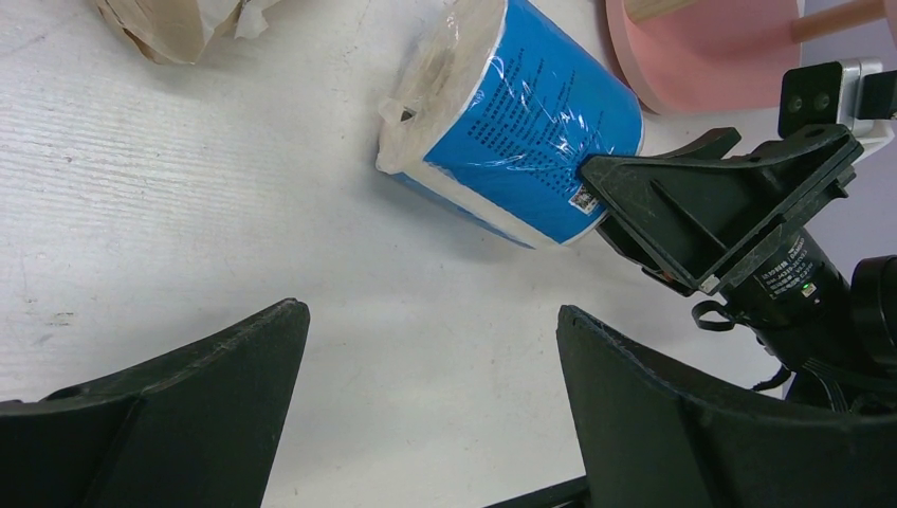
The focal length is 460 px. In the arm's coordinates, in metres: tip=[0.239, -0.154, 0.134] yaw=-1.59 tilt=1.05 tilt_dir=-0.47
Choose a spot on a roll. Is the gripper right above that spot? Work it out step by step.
Roll: at (506, 106)
Spot straight below the gripper: (300, 291)
Gap right in the picture ≈ 0.052 m
Gap up in the picture ≈ 0.083 m
Picture right, in the arm's axes = (cos(yaw), sin(yaw)) = (cos(-1.59), sin(-1.59)) = (-0.019, -1.000)
Picture up, in the arm's axes = (-sin(yaw), cos(yaw)) = (1.000, -0.019)
Move = gap right * picture right + gap up * picture up = 0.052 * (-0.019, -1.000) + 0.083 * (1.000, -0.019) = (0.082, -0.054) m
Goal = tip + move = (0.239, -0.154) + (0.082, -0.054) = (0.321, -0.208) m
Distance to move = sqrt(0.082^2 + (-0.054)^2) = 0.098 m
Lined up (within 0.02 m)? 0.098 >= 0.02, so no
